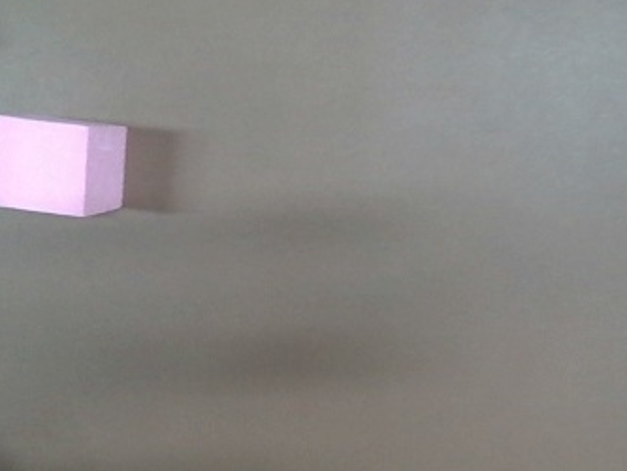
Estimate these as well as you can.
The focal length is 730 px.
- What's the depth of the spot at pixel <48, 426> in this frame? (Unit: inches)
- 23.0in
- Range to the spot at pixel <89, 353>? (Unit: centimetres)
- 56.8cm
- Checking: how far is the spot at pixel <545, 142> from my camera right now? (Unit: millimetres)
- 483mm
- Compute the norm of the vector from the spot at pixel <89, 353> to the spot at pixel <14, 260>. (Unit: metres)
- 0.088m
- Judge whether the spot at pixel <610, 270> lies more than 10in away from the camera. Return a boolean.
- true
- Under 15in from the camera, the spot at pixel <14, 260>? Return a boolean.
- false
